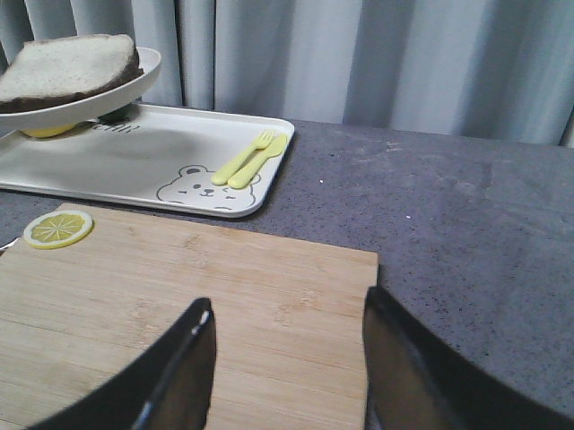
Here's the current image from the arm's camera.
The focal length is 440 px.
Q1. Work out how far the spot at column 274, row 287 is from the camera's viewpoint. Tell me briefly.
A1. It's 36.5 cm away.

Q2. Work out how far the spot at column 170, row 415 is from the camera's viewpoint. Tell me briefly.
A2. It's 7.2 cm away.

Q3. Work out how far the spot at column 567, row 144 is from the camera's viewpoint. Tell me briefly.
A3. It's 66.9 cm away.

Q4. Work out how far the spot at column 249, row 388 is from the camera's viewpoint. Tell me briefly.
A4. It's 28.6 cm away.

Q5. Work out how far the spot at column 30, row 226 is from the camera's viewpoint. Tell me briefly.
A5. It's 41.9 cm away.

Q6. Work out how far the spot at column 275, row 326 is from the camera's viewpoint. Tell me briefly.
A6. It's 33.0 cm away.

Q7. How far back from the lens is the spot at column 308, row 143? Tell me briefly.
A7. Approximately 64.1 cm.

